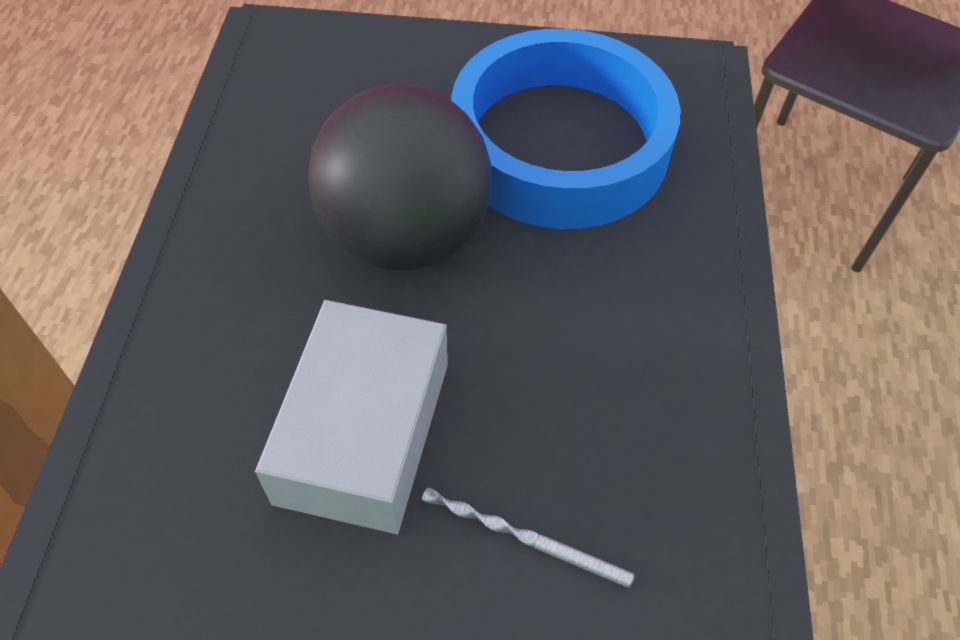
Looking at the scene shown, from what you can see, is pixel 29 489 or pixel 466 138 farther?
pixel 29 489

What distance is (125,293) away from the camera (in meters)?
0.326

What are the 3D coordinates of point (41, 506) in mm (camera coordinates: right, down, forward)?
(-142, 60, 279)

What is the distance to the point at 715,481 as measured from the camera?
0.288 meters

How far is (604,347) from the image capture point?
0.317m

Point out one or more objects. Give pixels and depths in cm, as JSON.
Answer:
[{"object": "box", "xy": [356, 417], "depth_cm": 26.8}]

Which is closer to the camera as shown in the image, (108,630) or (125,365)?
(108,630)

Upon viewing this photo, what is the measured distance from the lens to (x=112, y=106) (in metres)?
2.507

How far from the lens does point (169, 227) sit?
1.128 feet

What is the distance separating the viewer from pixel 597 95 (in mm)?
391

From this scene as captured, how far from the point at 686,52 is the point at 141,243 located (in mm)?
259

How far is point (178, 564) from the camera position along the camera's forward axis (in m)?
0.270

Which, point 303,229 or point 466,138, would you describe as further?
point 303,229

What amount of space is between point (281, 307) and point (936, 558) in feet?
6.150

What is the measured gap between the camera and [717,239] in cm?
34.6

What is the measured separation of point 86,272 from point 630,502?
2.168 metres

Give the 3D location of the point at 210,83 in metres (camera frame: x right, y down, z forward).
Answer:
(-0.122, -0.107, 0.390)

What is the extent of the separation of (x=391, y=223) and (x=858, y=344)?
204.5 cm
